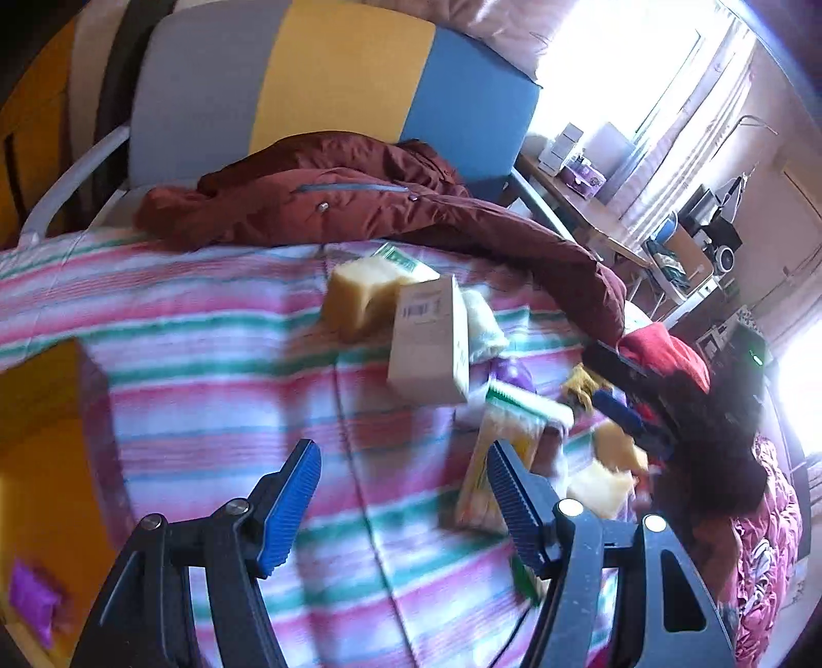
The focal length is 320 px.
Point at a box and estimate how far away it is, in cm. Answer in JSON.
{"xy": [429, 344], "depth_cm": 23.1}
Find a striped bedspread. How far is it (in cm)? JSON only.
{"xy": [218, 358], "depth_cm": 22.4}
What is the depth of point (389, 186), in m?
0.345
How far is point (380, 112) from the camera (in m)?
0.616
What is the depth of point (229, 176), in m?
0.343
